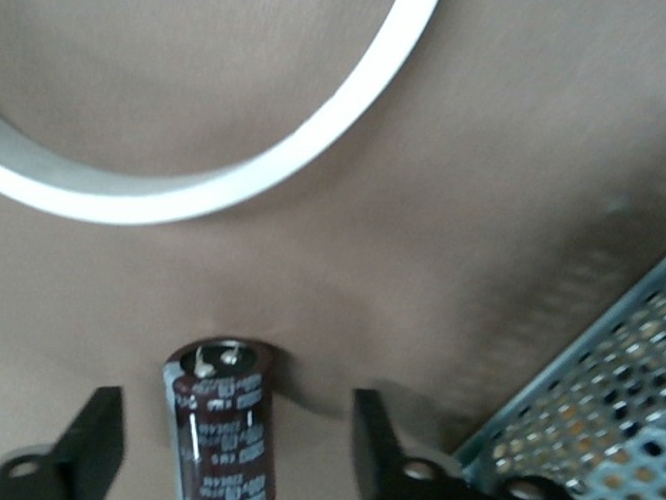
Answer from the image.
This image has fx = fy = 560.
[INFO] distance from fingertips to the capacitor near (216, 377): 0.027m
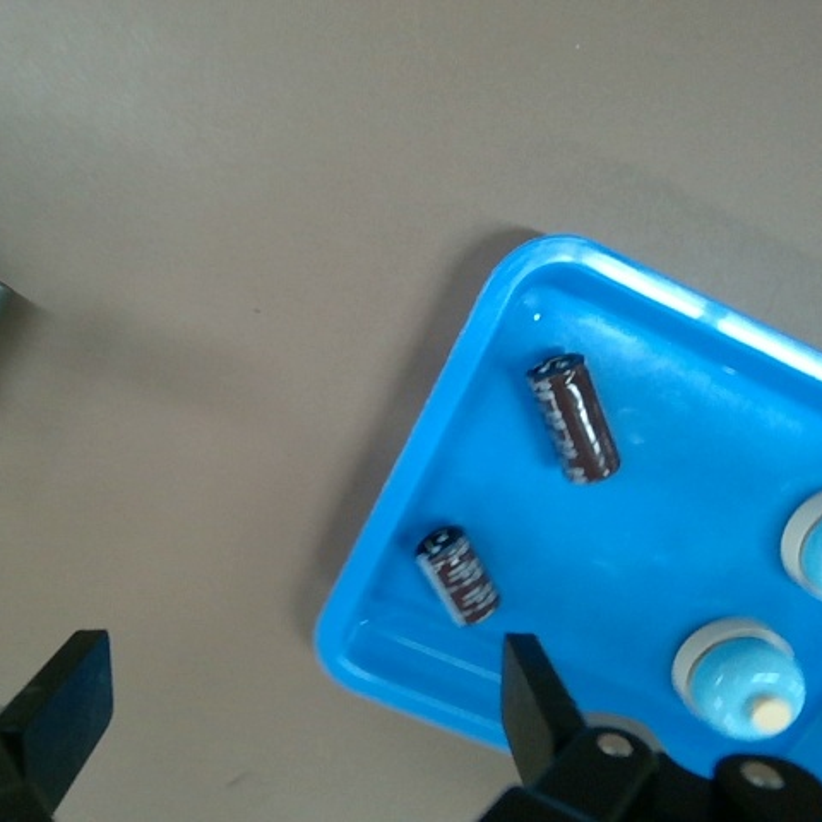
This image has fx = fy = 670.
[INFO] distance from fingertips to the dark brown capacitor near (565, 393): 0.205m
